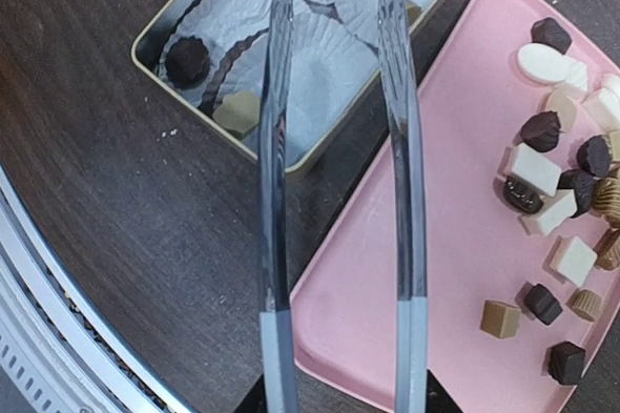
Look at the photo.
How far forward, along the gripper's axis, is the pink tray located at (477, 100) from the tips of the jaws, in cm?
The pink tray located at (477, 100): 16.1 centimetres.

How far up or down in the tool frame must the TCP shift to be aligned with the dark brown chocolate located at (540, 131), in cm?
Move 4.3 centimetres up.

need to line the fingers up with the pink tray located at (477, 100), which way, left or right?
Pretty sure it's right.

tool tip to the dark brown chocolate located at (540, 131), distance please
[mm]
Approximately 190 millimetres.

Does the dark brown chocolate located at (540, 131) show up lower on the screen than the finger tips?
No.

